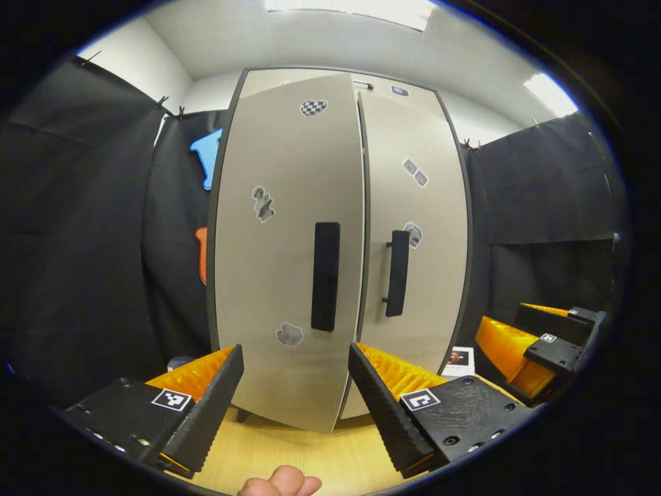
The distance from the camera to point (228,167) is 13.9 inches.
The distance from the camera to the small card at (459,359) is 22.3 inches.
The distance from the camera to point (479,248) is 38.8 inches.
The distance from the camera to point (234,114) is 14.2 inches.
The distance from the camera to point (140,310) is 26.8 inches.
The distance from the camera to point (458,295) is 15.6 inches.
